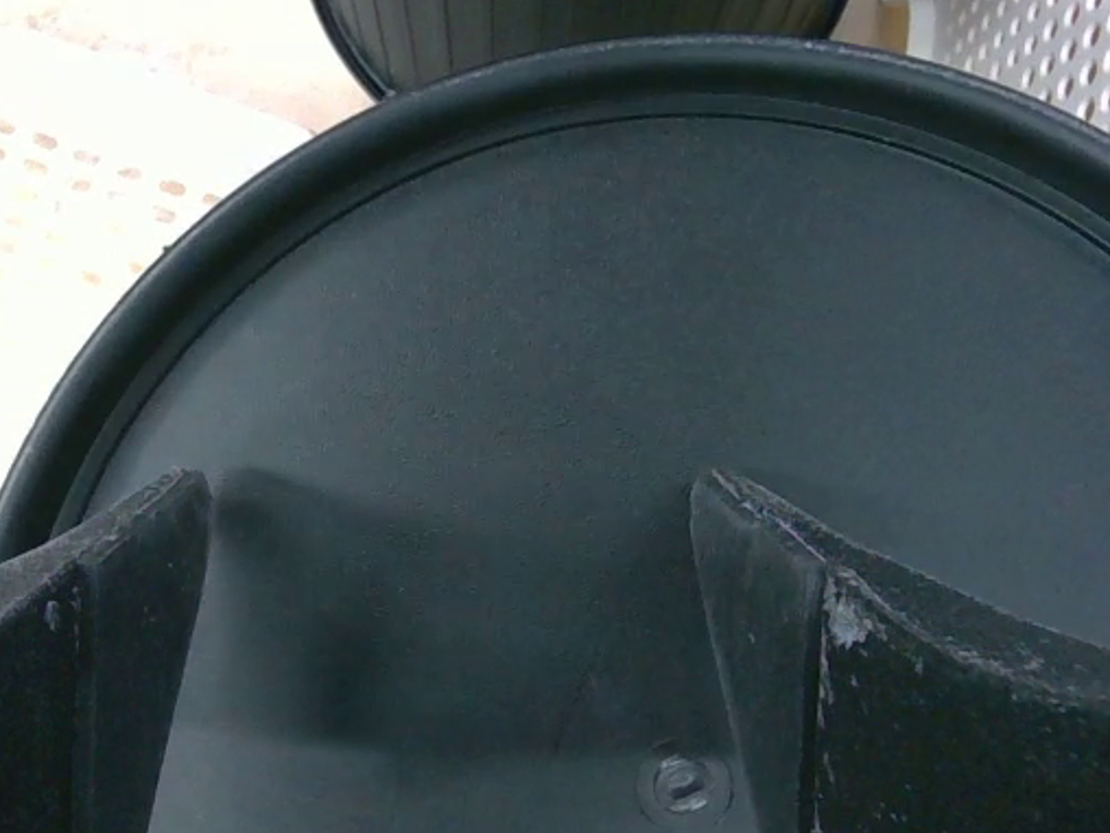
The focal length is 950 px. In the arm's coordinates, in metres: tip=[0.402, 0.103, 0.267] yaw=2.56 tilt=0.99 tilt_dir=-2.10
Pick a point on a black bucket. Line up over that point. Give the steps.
Black bucket: pixel (650, 265)
Going straight down, the gripper lands at: (459, 488)
Offset right in the image ~ 0.034 m
Offset up in the image ~ 0.041 m
Image right, in the arm's axes = (cos(yaw), sin(yaw)) = (cos(2.56), sin(2.56)) = (-0.836, 0.549)
Image up, in the arm's axes = (-sin(yaw), cos(yaw)) = (-0.549, -0.836)
Move = offset right * image right + offset up * image up = 0.034 * (-0.836, 0.549) + 0.041 * (-0.549, -0.836) = (-0.051, -0.016) m
New position = tip + move = (0.402, 0.103) + (-0.051, -0.016) = (0.351, 0.087) m
Length of the move = sqrt((-0.051)**2 + (-0.016)**2) = 0.053 m
Already lined up (within 0.02 m)? 0.053 >= 0.02, so no
